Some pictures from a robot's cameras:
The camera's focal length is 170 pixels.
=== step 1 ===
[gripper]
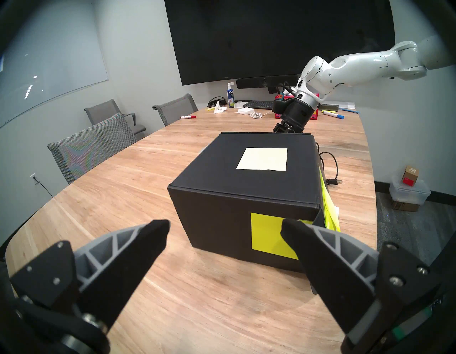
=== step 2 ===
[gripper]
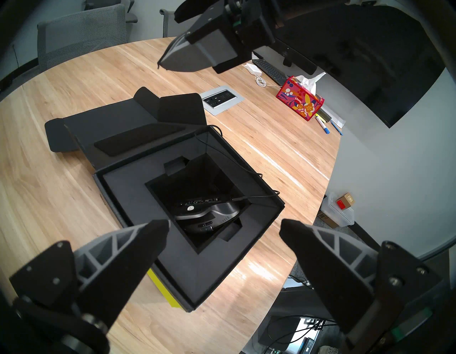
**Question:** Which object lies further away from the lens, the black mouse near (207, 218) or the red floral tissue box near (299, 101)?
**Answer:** the red floral tissue box

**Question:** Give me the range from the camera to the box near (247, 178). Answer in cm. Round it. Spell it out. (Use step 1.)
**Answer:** twenty-five centimetres

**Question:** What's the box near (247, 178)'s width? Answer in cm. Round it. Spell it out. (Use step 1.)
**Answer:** twenty-one centimetres

